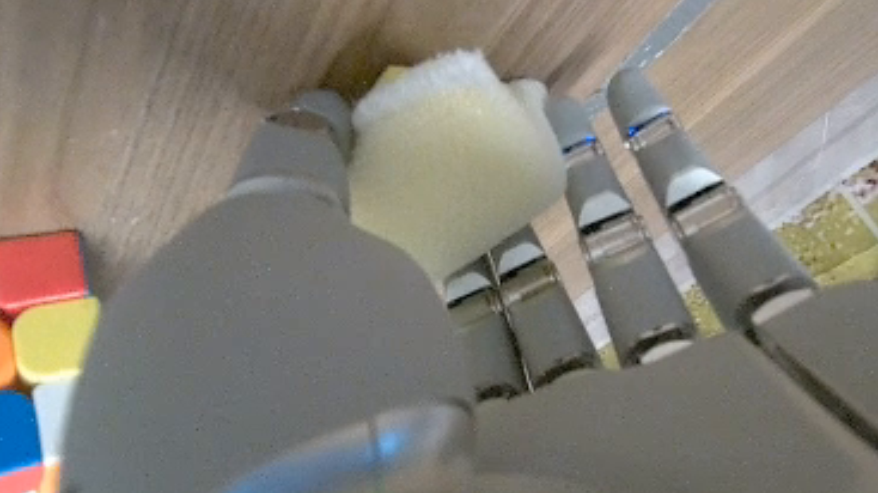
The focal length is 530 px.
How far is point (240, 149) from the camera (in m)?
0.145
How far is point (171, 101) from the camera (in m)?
0.122
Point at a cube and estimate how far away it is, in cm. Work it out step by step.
Location: (37, 259)
Edge pixels: (30, 234), (42, 303)
Apparent size = sqrt((42 - 30)^2 + (303 - 234)^2) = 70 px
True size: about 1.7 cm
Depth = focal length * true size / apparent size = 530 * 1.7 / 70 = 12.9 cm
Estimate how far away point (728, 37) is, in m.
0.220
